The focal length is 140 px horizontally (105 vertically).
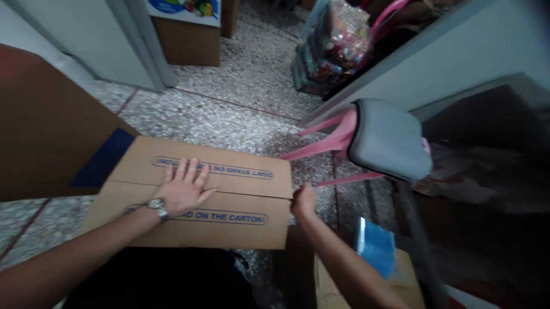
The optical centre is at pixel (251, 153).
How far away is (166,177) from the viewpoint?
0.302 m

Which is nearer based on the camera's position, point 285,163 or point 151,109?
point 285,163

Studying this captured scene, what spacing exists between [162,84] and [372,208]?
1.510 m

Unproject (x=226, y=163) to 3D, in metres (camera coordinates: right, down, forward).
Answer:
(-0.069, 0.036, 0.368)

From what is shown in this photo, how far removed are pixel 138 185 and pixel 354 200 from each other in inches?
41.03

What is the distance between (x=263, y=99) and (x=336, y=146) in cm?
65.7

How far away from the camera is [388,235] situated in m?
0.474

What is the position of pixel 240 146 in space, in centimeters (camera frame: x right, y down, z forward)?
(-6.3, -4.8, 72.6)

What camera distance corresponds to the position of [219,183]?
1.110 ft

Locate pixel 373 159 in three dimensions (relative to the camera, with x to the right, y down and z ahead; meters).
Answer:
(0.339, 0.022, 0.379)

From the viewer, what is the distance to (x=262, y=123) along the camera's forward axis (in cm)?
82.6

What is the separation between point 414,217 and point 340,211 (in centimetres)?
28.0

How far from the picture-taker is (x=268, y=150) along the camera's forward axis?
0.769 meters

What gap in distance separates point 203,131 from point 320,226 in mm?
681

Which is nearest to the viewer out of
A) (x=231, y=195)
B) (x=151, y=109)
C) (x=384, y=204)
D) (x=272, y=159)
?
(x=231, y=195)

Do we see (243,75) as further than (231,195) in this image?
Yes

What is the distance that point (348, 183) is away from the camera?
33.44 inches

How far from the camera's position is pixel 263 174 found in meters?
0.379

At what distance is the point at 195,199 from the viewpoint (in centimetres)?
28.8

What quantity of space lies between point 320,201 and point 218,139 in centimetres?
71.0

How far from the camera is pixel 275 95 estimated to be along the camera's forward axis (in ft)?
3.089

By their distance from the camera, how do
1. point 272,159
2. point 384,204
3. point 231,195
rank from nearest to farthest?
point 231,195 < point 272,159 < point 384,204
